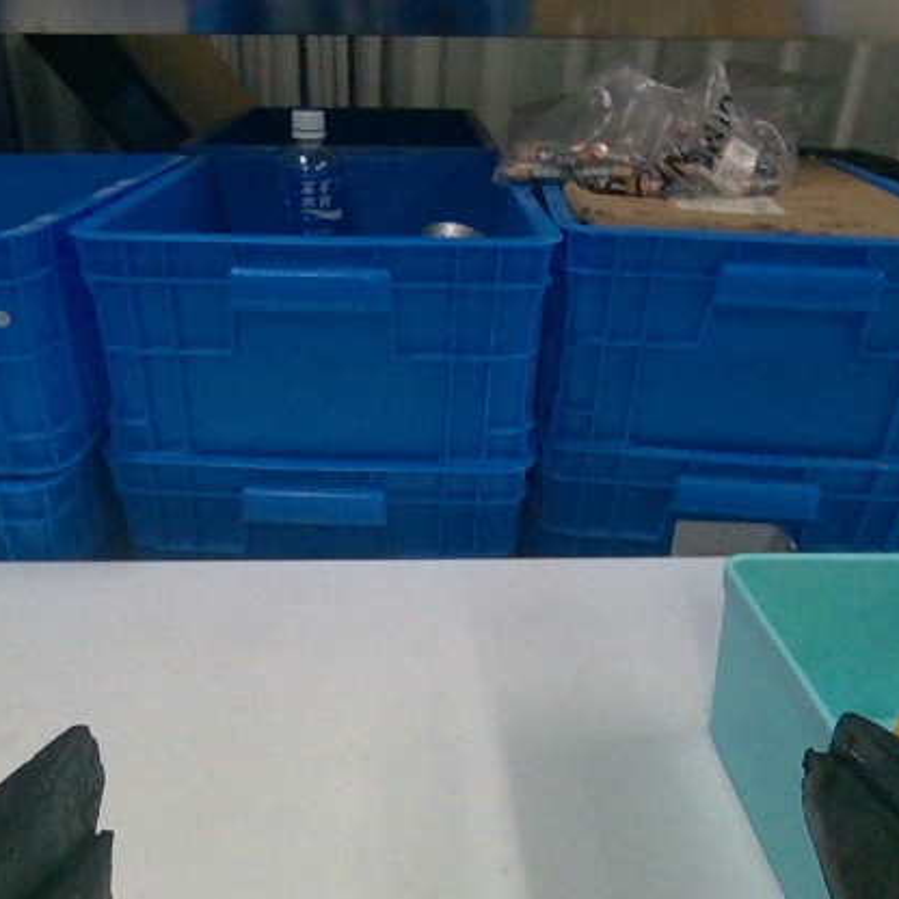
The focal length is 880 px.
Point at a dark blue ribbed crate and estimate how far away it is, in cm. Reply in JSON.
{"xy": [189, 506], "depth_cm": 65.3}
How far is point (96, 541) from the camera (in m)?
0.66
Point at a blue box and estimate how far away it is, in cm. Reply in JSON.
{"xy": [372, 344], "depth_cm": 58.3}
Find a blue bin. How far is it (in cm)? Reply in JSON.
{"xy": [694, 340], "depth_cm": 61.3}
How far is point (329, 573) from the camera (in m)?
0.59
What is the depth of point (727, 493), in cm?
65.4
